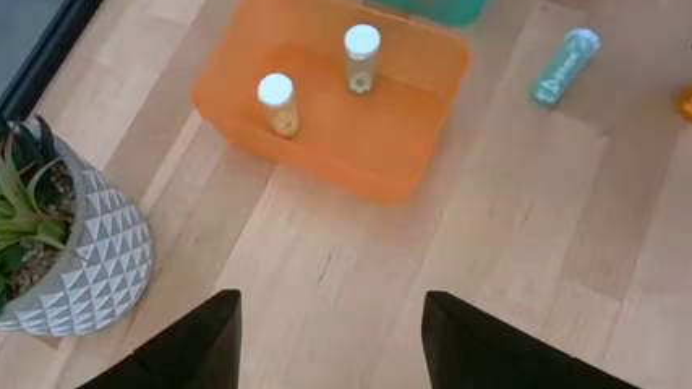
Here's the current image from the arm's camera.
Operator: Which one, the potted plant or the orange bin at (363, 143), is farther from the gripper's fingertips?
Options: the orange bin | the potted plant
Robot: the orange bin
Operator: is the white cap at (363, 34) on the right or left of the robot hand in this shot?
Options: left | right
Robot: right
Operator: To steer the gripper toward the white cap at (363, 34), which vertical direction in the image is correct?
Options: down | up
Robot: up
